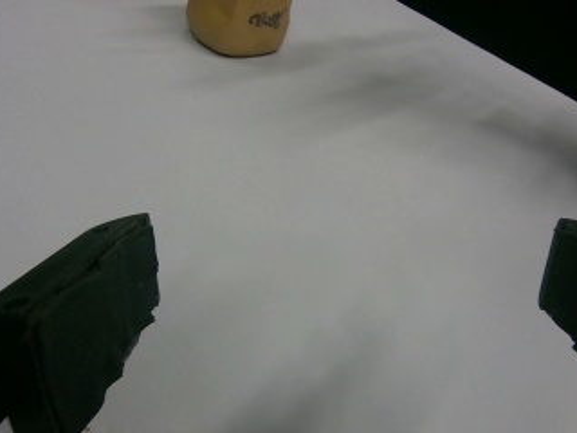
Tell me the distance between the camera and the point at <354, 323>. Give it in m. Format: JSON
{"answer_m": 0.179}
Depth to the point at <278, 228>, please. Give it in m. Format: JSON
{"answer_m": 0.207}
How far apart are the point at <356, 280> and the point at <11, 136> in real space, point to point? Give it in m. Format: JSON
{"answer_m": 0.190}
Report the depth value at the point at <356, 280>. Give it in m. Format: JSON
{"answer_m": 0.196}
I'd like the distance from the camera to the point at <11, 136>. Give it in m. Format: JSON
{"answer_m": 0.207}
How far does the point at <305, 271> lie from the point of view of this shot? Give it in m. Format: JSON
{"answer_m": 0.193}
